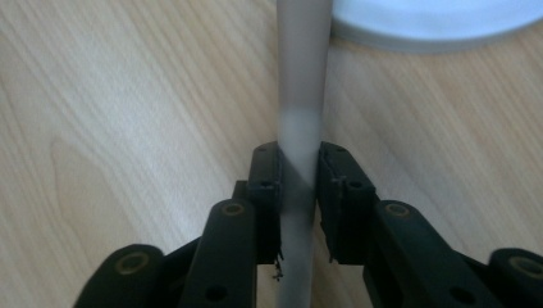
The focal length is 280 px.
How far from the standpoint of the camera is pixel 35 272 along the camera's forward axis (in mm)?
114

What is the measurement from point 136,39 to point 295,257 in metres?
0.111

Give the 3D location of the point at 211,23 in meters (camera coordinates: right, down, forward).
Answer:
(-0.026, -0.057, 0.122)

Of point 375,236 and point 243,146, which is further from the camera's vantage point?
point 243,146

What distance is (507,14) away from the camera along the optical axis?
114 millimetres

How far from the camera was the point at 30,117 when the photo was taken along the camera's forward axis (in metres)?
0.117

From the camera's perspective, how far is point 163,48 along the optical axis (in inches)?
4.74

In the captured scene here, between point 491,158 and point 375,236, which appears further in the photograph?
point 491,158

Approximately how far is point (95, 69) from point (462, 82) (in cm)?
16.2

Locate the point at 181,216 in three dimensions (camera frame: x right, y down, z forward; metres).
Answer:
(-0.038, 0.026, 0.117)

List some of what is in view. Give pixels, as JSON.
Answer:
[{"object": "slim grey rod", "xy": [301, 96]}]

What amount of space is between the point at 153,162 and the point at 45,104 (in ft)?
0.171

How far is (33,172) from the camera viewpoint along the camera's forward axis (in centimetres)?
11.6

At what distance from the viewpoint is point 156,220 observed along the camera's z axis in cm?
11.7

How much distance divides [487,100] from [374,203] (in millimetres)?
92

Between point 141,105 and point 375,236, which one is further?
point 141,105

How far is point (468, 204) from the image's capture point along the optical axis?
0.121 m

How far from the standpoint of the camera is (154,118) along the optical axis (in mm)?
119
